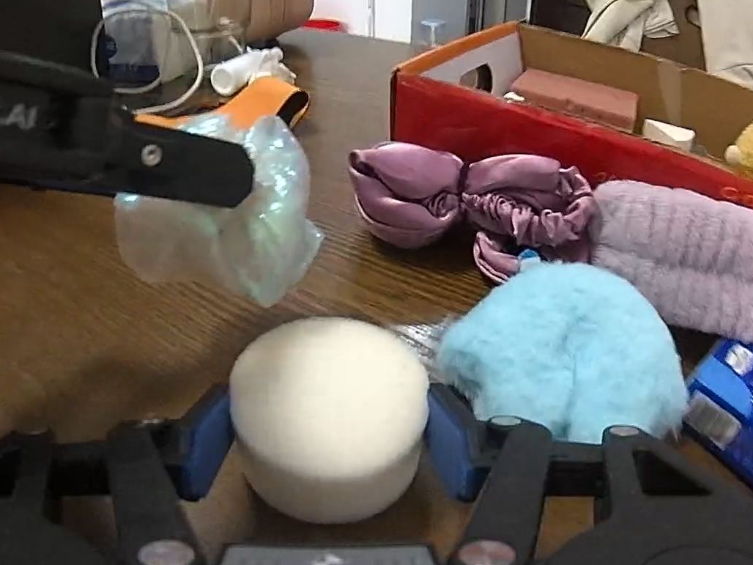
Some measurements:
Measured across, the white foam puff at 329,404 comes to 4.5 centimetres.
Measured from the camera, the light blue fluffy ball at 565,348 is 16.9 centimetres away.
